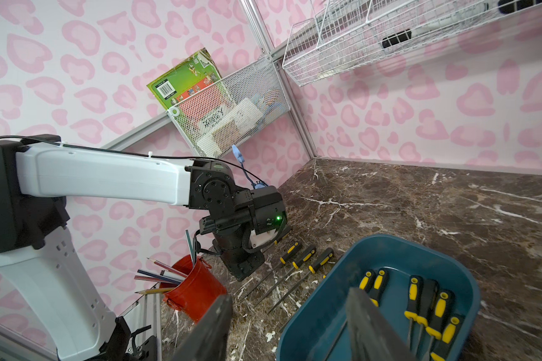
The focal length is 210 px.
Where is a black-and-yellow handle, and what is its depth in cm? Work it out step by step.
Pixel: (444, 304)
Opposite edges: (432, 336), (449, 290)
Apparent span = sqrt((449 - 432)**2 + (336 - 290)**2) = 49 px
Real span ~ 6.1 cm
Distance from the camera = focal length * real span / apparent span = 210 * 6.1 / 49 = 26.1 cm
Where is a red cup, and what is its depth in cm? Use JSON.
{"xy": [191, 298], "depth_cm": 43.7}
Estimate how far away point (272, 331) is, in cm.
37.7
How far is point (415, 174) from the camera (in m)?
0.516
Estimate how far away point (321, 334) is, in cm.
32.5
